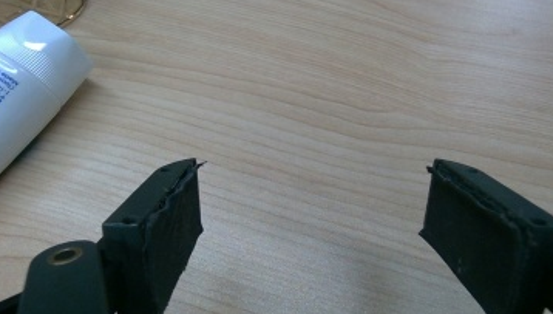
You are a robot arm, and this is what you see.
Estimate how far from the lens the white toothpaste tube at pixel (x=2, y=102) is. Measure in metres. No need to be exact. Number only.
0.14
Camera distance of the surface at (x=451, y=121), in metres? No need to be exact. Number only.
0.16
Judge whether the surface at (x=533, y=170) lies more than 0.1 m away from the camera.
Yes
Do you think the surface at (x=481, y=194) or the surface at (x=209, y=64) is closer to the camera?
surface at (x=481, y=194)
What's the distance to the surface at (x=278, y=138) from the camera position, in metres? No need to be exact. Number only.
0.16
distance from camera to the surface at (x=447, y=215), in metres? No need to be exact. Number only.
0.08
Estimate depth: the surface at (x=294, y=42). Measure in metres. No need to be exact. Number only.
0.20
